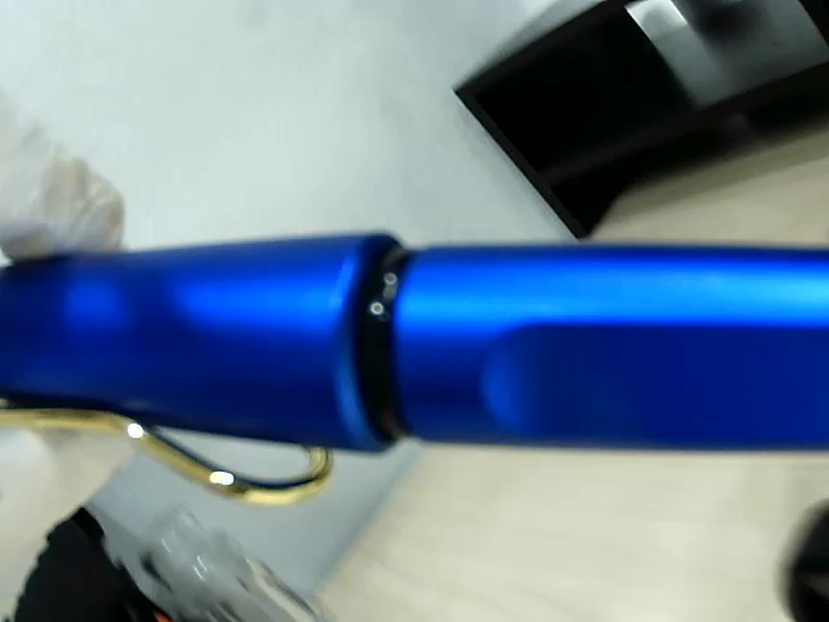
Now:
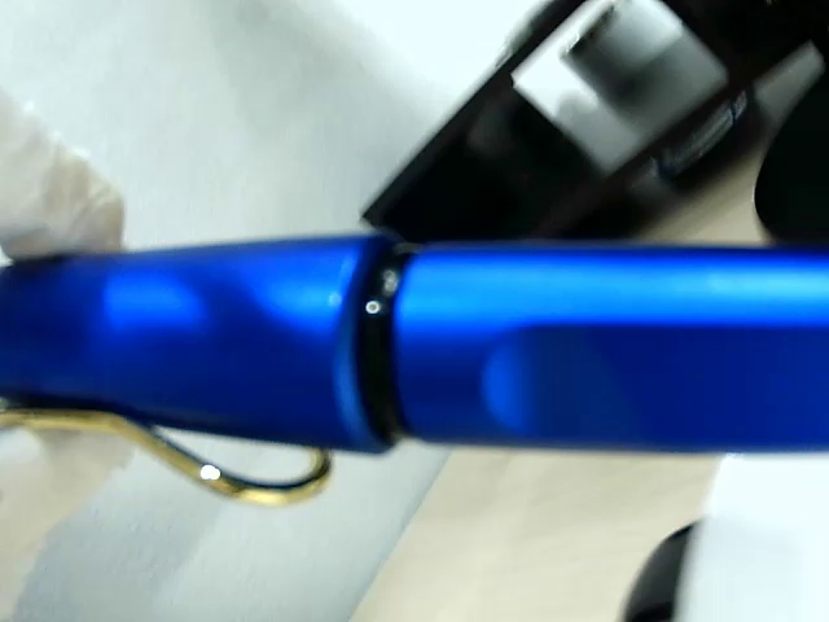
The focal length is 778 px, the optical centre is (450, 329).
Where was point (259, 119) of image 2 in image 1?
out of view
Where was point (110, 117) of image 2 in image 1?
out of view
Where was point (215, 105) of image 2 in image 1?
out of view
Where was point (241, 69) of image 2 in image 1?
out of view
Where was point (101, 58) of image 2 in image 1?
out of view
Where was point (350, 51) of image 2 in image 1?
out of view
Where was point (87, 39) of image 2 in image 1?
out of view
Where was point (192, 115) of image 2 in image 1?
out of view
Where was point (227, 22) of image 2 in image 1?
out of view
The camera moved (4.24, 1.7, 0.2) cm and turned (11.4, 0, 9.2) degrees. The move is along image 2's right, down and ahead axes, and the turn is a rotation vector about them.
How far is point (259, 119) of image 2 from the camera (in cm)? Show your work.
Match in image 1: out of view, so can't triangulate
Depth ~ 46.1 cm
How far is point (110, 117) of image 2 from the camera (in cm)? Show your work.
Match in image 1: out of view, so can't triangulate
Depth ~ 41.7 cm
